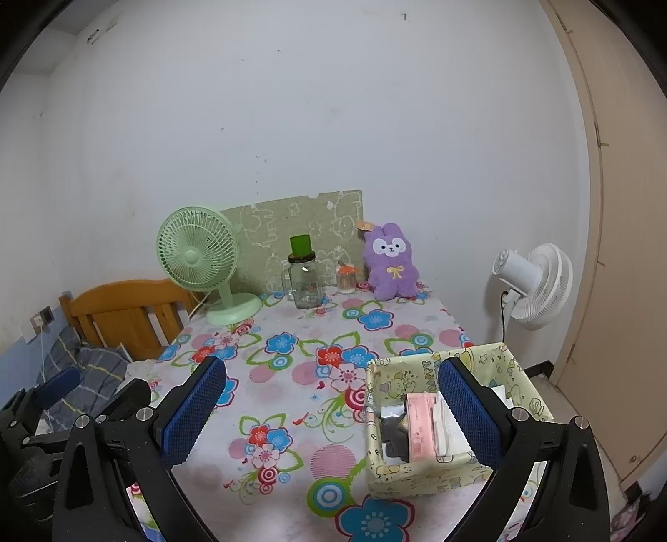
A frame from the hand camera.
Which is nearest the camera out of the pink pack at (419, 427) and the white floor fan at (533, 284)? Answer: The pink pack
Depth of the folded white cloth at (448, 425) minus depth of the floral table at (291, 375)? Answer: -23.0 centimetres
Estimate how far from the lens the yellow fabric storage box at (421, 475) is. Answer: 16.2 centimetres
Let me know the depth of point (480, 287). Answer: 82.2 centimetres
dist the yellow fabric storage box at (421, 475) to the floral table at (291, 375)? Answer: 31.5 centimetres
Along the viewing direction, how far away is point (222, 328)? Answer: 63.0 centimetres
